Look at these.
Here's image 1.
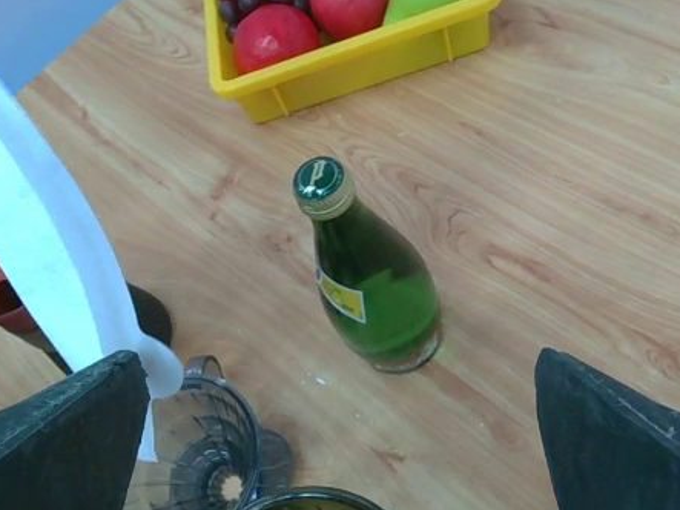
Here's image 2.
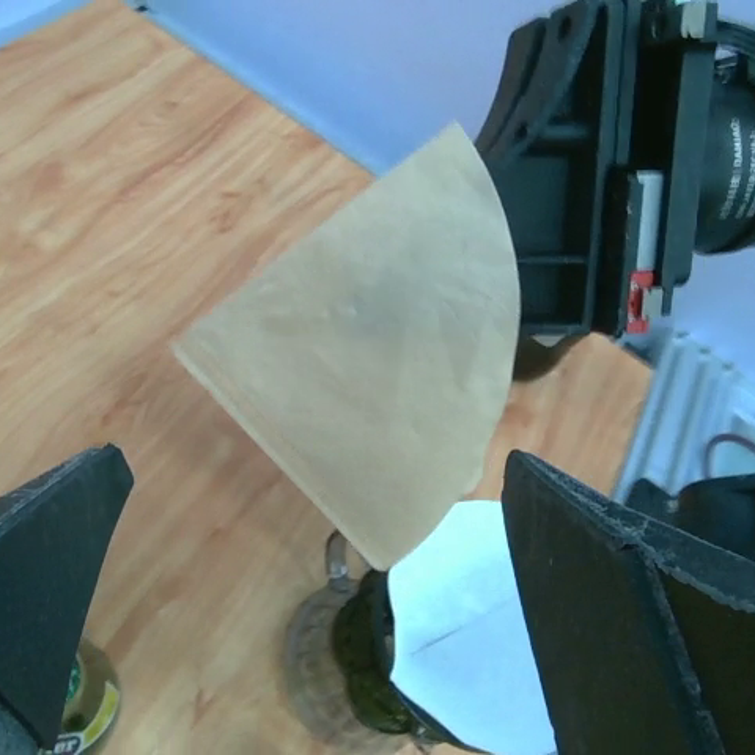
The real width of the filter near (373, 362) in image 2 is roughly 10.3 centimetres.
